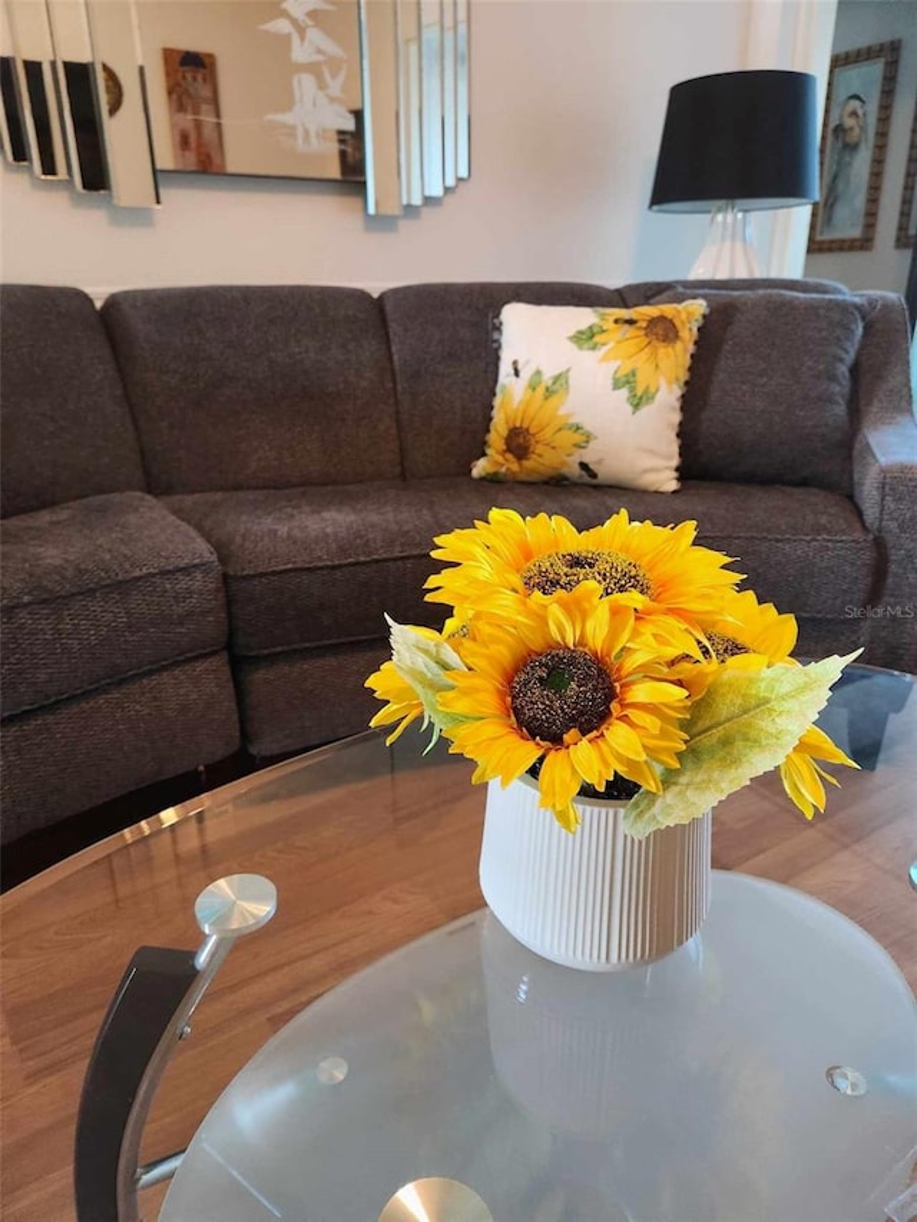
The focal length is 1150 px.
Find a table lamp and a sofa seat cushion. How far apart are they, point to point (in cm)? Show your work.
Table lamp: at (737, 158), depth ≈ 265.8 cm
Sofa seat cushion: at (394, 529), depth ≈ 204.2 cm
Gap across the image ≈ 118.0 cm
Depth gap = 265.8 - 204.2 = 61.6 cm
Distance = √(gap across the image² + depth gap²) = √(118.0² + 61.6²) = 133.1 cm
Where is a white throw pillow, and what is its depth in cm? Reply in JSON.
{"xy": [592, 394], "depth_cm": 231.0}
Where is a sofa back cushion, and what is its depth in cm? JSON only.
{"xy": [257, 386], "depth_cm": 241.5}
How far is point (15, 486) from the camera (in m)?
2.172
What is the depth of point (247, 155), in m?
2.614
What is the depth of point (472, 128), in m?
2.864
